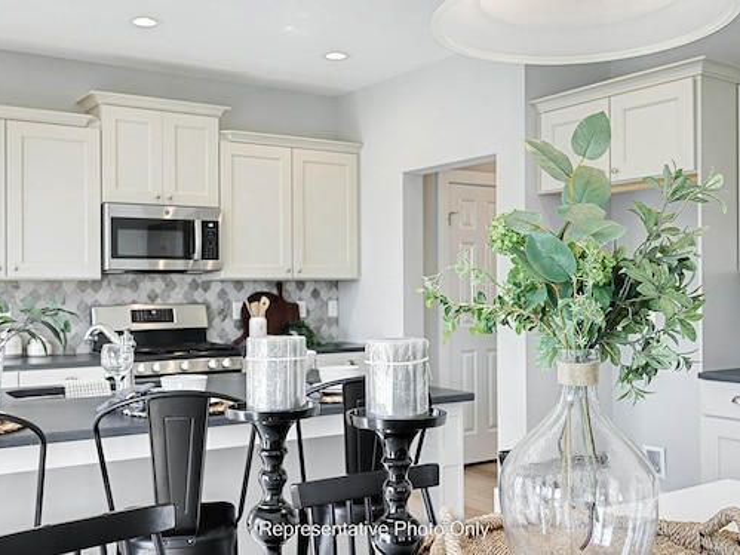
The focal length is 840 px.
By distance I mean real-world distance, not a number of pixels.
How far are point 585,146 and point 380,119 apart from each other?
4.57 metres

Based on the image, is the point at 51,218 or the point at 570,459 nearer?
the point at 570,459

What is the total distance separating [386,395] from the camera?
0.94 m

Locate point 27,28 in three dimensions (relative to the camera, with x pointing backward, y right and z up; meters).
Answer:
(-4.39, -1.79, 1.30)

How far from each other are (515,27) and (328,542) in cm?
134

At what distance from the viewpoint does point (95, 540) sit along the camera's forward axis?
111 cm

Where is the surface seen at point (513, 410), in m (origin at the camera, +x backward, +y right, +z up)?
(-4.45, 0.76, -0.71)

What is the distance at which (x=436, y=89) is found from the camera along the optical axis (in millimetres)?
5041

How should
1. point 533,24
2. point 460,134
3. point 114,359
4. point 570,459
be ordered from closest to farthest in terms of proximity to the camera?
point 570,459
point 533,24
point 114,359
point 460,134

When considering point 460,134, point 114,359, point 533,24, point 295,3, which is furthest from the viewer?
point 460,134

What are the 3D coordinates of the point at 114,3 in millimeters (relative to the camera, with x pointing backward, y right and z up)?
(-4017, -1223, 1312)

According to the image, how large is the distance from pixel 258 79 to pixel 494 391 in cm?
268

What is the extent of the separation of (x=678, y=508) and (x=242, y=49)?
152 inches

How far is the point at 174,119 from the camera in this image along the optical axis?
5009 millimetres

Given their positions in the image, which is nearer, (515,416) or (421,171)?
(515,416)

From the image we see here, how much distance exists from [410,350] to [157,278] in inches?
180

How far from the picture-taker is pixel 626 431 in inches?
177

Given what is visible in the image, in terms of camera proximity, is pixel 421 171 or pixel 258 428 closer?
pixel 258 428

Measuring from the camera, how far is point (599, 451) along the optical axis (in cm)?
99

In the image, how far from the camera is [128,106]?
4.84m

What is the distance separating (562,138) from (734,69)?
865mm

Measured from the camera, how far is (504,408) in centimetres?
451

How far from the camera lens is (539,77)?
446cm
